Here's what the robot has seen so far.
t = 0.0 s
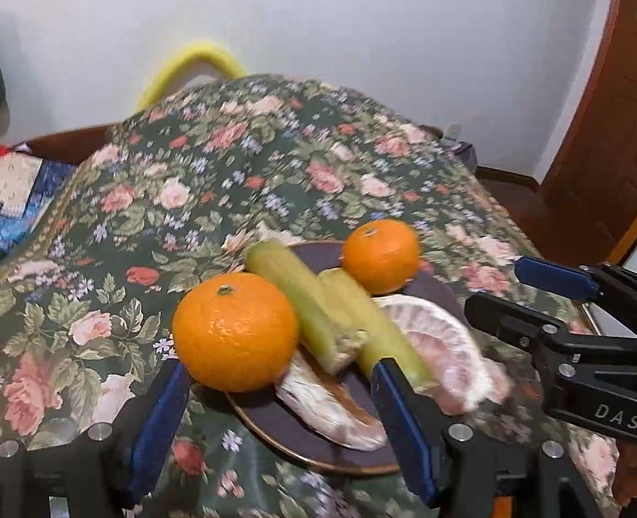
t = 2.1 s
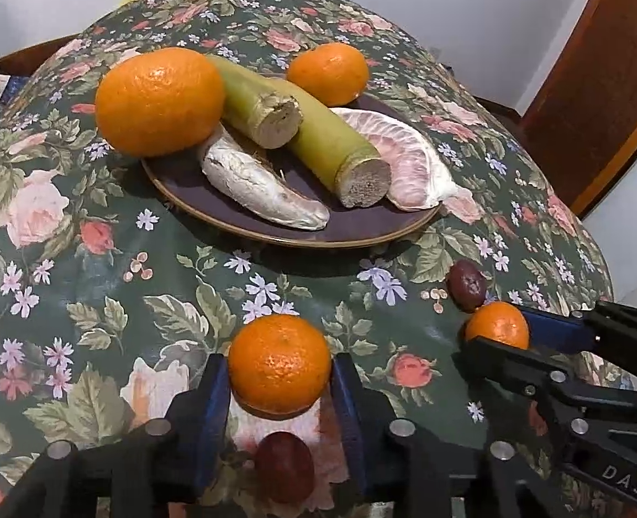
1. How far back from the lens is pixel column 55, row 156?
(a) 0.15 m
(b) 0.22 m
(a) 0.15 m
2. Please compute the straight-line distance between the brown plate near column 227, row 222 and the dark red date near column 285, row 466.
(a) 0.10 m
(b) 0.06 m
(a) 0.10 m
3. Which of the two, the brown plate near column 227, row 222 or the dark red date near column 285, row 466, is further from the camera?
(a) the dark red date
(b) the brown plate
(b) the brown plate
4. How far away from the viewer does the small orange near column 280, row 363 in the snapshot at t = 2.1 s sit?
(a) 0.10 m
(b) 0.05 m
(a) 0.10 m
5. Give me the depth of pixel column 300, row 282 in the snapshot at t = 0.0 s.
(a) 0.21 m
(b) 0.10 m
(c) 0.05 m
(a) 0.21 m
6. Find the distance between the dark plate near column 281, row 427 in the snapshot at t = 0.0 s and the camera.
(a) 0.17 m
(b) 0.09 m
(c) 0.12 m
(a) 0.17 m
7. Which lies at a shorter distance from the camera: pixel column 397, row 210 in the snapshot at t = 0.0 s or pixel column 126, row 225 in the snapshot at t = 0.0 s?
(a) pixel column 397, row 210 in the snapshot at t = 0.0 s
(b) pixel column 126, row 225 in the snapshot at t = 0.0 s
(b) pixel column 126, row 225 in the snapshot at t = 0.0 s
